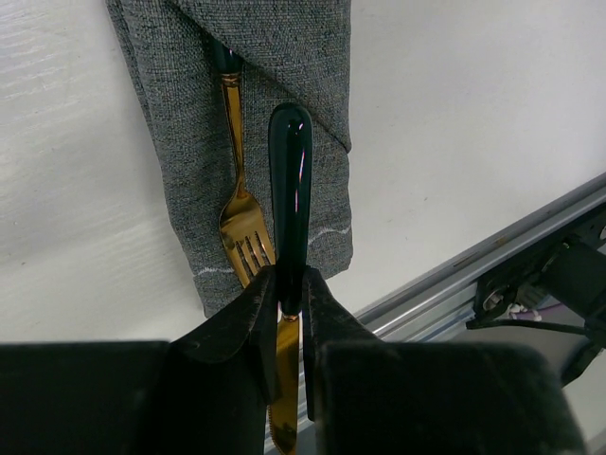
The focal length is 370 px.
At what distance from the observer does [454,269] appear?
1.072ft

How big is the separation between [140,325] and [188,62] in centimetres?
14.2

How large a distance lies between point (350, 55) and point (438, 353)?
16.6 centimetres

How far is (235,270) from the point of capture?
17.8cm

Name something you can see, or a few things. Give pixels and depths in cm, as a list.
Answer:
- green-handled utensil [288, 171]: 11.8 cm
- fork [241, 223]: 17.2 cm
- case [284, 85]: 13.7 cm

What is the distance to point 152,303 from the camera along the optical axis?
19.7 centimetres

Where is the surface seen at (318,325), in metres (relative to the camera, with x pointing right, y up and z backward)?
(0.003, -0.021, -0.086)

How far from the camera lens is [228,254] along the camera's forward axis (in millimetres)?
173

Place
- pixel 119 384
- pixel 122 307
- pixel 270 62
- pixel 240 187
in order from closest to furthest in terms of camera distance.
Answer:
pixel 119 384 < pixel 270 62 < pixel 240 187 < pixel 122 307

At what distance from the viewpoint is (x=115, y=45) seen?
0.422ft

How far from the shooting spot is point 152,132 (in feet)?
0.478

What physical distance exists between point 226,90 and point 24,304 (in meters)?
0.132

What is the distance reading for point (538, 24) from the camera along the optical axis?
21.3 centimetres

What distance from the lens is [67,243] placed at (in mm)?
159

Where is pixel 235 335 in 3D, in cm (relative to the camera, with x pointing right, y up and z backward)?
(-1.5, -2.2, -8.1)

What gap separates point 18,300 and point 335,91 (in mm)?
166

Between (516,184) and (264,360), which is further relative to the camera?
(516,184)

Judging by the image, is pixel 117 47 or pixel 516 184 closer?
pixel 117 47
